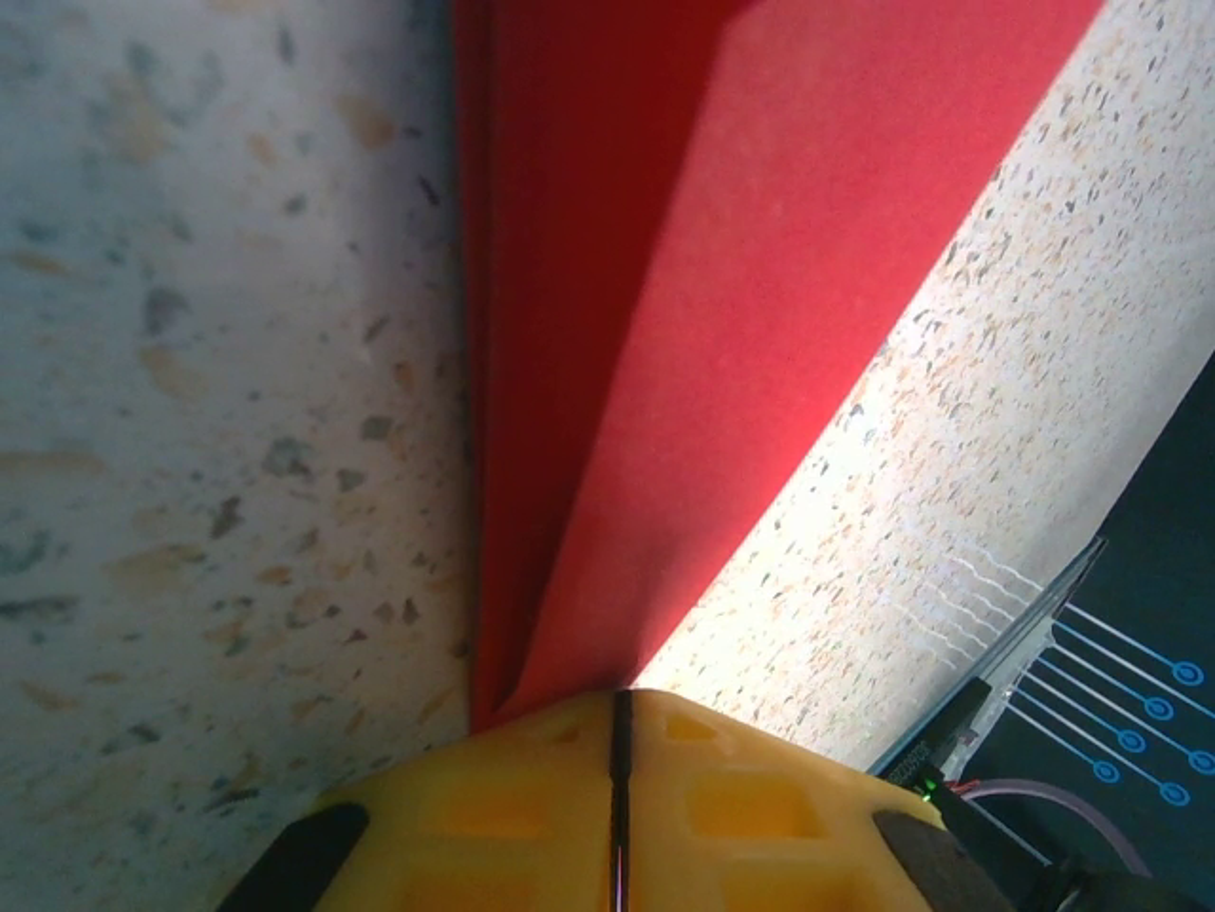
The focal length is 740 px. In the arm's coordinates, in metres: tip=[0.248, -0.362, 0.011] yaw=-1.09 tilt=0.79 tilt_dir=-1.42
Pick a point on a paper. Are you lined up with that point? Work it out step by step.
Paper: at (722, 285)
Where the gripper would land if lowered vertically: (601, 711)
Error right in the picture: about 0.009 m
Error up in the picture: about 0.060 m
Picture right, in the arm's axes = (cos(yaw), sin(yaw)) = (cos(-1.09), sin(-1.09)) = (0.462, -0.887)
Picture up, in the arm's axes = (-sin(yaw), cos(yaw)) = (0.887, 0.462)
Move = error right * picture right + error up * picture up = 0.009 * (0.462, -0.887) + 0.060 * (0.887, 0.462) = (0.057, 0.020) m
New position = tip + move = (0.248, -0.362) + (0.057, 0.020) = (0.305, -0.342) m
Distance to move = sqrt(0.057^2 + 0.020^2) = 0.060 m
Lined up (within 0.02 m)? 0.060 >= 0.02, so no
